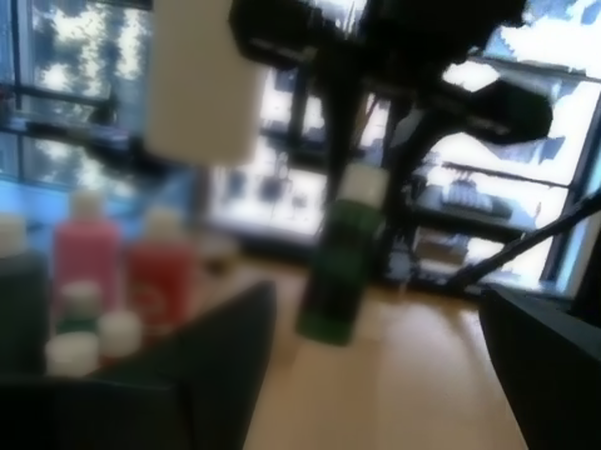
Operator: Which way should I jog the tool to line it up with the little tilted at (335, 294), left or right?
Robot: left
